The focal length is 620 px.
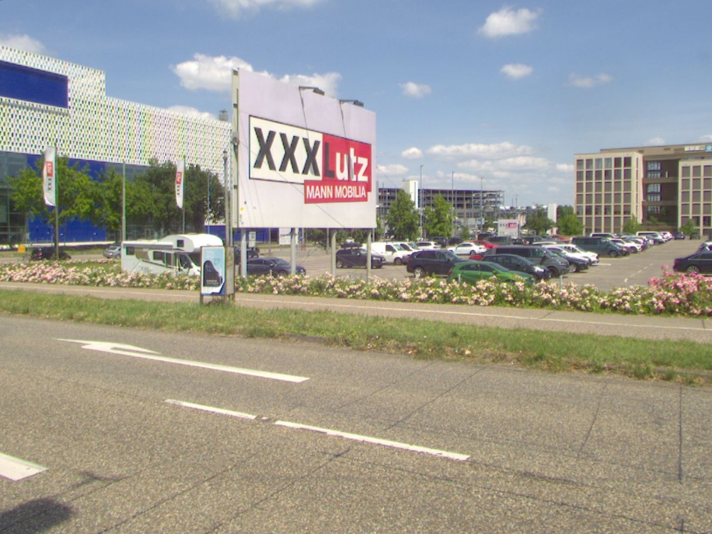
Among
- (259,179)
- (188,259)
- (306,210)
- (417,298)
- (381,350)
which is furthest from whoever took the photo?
(188,259)

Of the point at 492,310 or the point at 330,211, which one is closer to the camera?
the point at 492,310

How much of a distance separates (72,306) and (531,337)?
29.9 ft

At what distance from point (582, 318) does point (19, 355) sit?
358 inches

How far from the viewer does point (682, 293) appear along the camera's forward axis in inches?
475

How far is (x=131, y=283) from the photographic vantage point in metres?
18.9

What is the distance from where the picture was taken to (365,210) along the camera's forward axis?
22907 mm

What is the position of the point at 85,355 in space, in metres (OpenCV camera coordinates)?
(-3.66, 1.14, 8.16)

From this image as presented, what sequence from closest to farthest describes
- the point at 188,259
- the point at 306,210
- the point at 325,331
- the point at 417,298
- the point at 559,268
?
1. the point at 325,331
2. the point at 417,298
3. the point at 306,210
4. the point at 188,259
5. the point at 559,268

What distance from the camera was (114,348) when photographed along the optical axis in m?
8.69

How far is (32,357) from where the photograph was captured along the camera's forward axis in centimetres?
785

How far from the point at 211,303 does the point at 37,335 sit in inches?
120

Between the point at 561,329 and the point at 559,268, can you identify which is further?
the point at 559,268

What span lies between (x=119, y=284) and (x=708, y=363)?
1626cm

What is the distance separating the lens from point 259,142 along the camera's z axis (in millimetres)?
17383

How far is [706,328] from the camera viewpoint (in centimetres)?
1024

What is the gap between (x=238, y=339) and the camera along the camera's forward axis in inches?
376

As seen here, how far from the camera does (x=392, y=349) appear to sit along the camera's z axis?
8640mm

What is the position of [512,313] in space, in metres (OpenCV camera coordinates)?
(2.89, 0.83, 11.80)

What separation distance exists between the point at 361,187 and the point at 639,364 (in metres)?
16.1

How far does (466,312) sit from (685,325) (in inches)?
141

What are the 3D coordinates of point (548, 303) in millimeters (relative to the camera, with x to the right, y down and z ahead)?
(3851, 704, 12792)
